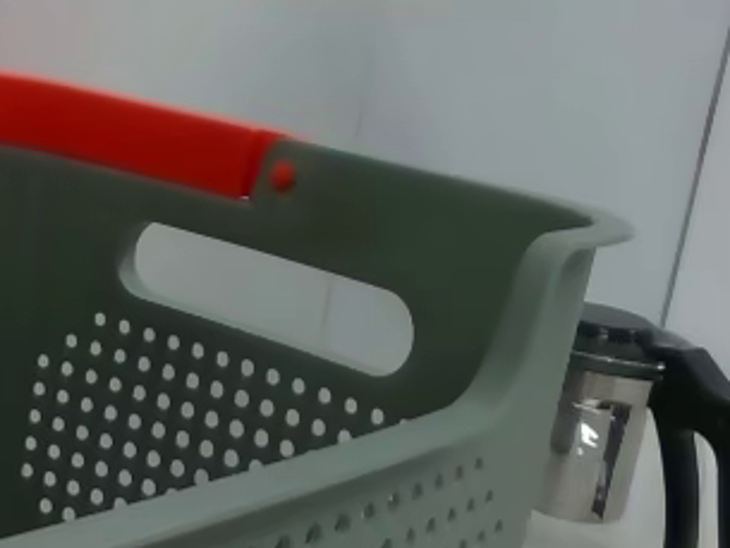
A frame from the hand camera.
Q: Kindly provide the distance between the surface at (362, 113) and the surface at (321, 307).
A: 97 millimeters.
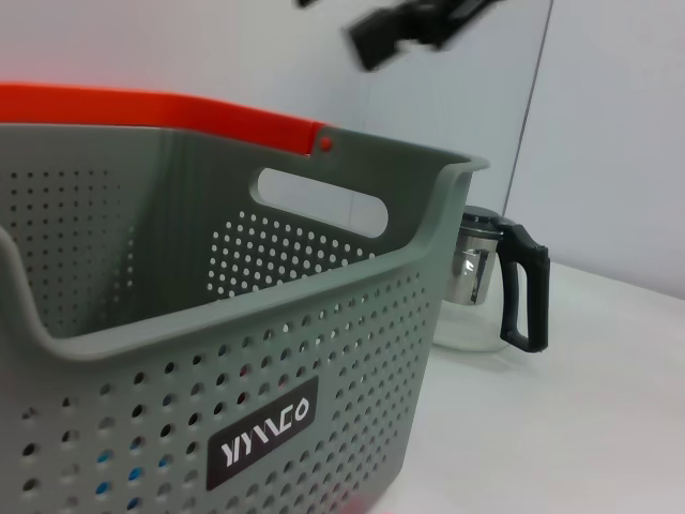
Q: Kindly provide the distance between the surface at (255, 348) and the bin near (354, 311).
A: 60 millimeters.
